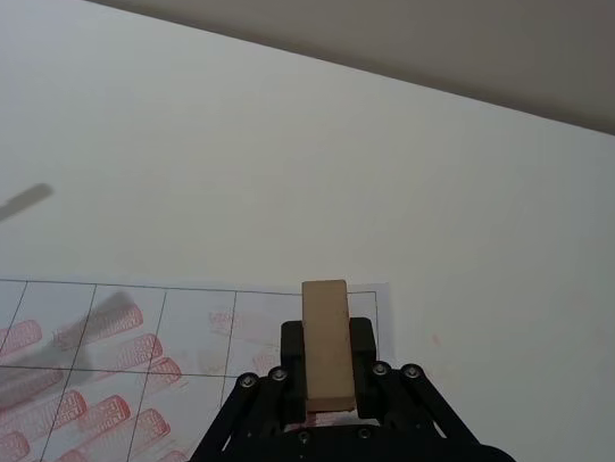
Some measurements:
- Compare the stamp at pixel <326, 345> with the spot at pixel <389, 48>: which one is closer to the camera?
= stamp at pixel <326, 345>
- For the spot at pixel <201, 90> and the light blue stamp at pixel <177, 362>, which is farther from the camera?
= Not visible.
